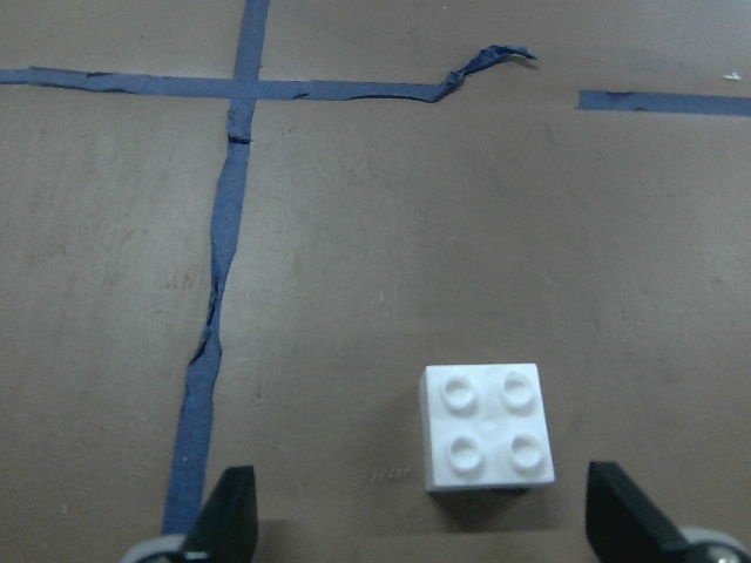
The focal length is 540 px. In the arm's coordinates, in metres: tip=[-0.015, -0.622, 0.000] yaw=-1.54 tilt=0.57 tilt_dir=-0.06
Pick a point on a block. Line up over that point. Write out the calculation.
Block: at (485, 426)
Where the gripper would land: (419, 481)
Error right in the picture ≈ 0.015 m
Error up in the picture ≈ 0.011 m
Picture right, in the arm's axes = (cos(yaw), sin(yaw)) = (cos(-1.54), sin(-1.54)) = (0.031, -1.000)
Picture up, in the arm's axes = (-sin(yaw), cos(yaw)) = (1.000, 0.031)
Move = error right × picture right + error up × picture up = 0.015 × (0.031, -1.000) + 0.011 × (1.000, 0.031) = (0.011, -0.015) m
Goal = tip + move = (-0.015, -0.622) + (0.011, -0.015) = (-0.004, -0.637) m
Distance to move = √(0.011² + (-0.015)²) = 0.019 m
Lined up before the move (within 0.02 m)? 0.019 < 0.02, so yes
